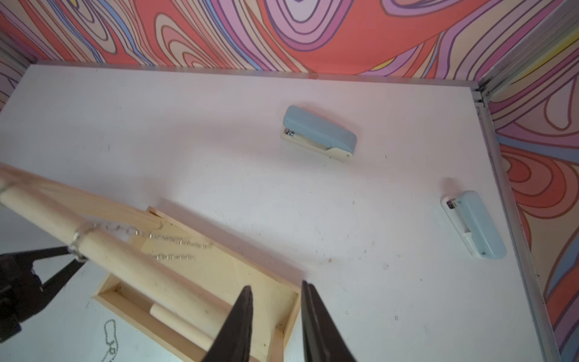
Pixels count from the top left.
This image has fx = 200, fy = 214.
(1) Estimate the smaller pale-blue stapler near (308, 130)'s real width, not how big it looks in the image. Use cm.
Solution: 6.2 centimetres.
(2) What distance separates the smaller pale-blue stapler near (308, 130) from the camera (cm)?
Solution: 37.9 centimetres.
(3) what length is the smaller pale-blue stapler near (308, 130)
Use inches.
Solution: 5.6 inches.
